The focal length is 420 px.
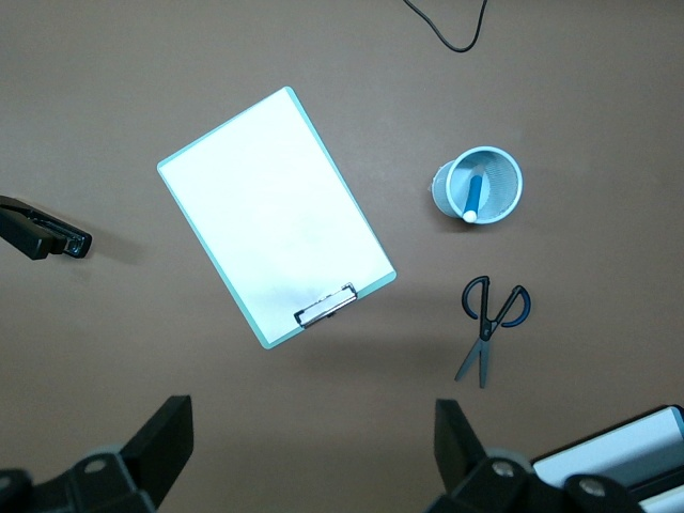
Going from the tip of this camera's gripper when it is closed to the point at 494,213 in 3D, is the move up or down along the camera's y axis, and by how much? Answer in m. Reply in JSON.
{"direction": "up", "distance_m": 0.116}

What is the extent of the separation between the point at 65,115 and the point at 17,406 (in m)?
0.443

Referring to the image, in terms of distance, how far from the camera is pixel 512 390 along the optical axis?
0.601 metres

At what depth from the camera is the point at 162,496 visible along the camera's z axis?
0.127 m

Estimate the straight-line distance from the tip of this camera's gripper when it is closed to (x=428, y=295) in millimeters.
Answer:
448

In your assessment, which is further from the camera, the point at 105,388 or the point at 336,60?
the point at 105,388

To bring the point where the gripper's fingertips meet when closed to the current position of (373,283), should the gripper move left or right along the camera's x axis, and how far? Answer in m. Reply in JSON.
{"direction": "right", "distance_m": 0.052}

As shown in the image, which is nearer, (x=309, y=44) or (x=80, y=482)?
(x=80, y=482)

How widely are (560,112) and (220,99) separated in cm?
47.1

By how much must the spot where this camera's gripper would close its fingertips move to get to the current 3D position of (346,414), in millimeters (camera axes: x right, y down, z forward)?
(14, 171, 448)

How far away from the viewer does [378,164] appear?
578 mm

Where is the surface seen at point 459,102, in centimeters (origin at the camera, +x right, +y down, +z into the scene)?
(15.7, -21.5, 56.7)

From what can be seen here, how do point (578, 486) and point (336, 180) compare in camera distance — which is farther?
point (336, 180)

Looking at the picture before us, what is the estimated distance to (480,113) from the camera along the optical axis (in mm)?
567

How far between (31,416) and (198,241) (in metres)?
0.379

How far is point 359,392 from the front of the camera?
609 mm

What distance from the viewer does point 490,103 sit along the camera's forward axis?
22.26 inches

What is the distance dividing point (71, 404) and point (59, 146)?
15.12 inches

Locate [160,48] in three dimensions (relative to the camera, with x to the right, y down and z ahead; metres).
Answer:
(-0.256, -0.292, 0.571)

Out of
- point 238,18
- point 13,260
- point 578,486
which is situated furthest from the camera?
point 13,260

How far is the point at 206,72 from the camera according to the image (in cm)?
57.2

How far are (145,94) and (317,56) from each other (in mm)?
248

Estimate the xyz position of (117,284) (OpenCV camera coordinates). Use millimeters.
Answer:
(-334, 39, 604)

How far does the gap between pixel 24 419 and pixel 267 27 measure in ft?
2.251

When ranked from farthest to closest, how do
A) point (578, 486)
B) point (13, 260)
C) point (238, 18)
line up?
point (13, 260)
point (238, 18)
point (578, 486)

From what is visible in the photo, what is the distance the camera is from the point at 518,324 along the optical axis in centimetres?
58.9

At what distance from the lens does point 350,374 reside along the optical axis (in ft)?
1.990
